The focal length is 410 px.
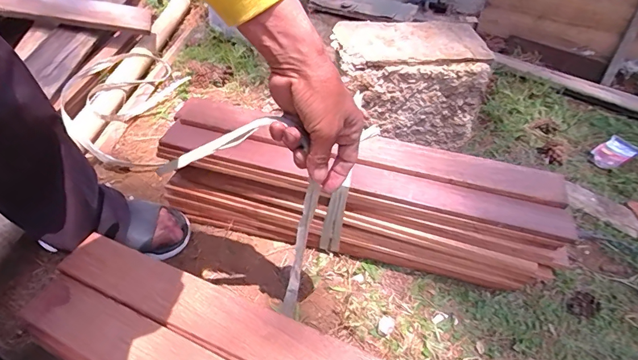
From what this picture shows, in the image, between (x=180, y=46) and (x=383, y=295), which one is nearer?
(x=383, y=295)

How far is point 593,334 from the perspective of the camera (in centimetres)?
63.6

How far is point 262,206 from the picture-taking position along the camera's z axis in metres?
0.675

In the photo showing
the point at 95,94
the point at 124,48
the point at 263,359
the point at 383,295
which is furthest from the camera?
the point at 124,48

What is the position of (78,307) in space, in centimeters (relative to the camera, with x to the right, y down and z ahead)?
(-30.2, 15.9, 50.8)

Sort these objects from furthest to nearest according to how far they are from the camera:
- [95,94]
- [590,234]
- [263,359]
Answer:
[95,94], [590,234], [263,359]

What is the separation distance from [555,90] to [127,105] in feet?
3.630

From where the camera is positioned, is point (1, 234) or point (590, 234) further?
point (590, 234)

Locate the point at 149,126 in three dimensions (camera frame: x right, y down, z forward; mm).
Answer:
(-389, -123, 929)

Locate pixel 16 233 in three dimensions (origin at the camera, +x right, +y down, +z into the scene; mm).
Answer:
(-495, 87, 663)

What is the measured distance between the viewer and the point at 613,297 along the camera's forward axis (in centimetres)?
67.6

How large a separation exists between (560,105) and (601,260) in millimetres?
486

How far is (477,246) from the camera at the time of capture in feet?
1.968

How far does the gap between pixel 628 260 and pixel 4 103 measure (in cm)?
96.5

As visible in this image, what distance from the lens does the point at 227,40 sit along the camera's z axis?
1167mm

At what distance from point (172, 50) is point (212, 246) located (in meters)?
0.671

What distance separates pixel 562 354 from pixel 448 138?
15.88 inches

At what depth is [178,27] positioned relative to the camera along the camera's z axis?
1272mm

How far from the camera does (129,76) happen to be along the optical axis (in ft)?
3.368

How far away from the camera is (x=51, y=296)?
517 mm

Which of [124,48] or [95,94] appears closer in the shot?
[95,94]

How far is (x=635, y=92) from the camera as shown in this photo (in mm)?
1148

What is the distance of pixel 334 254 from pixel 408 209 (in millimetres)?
186
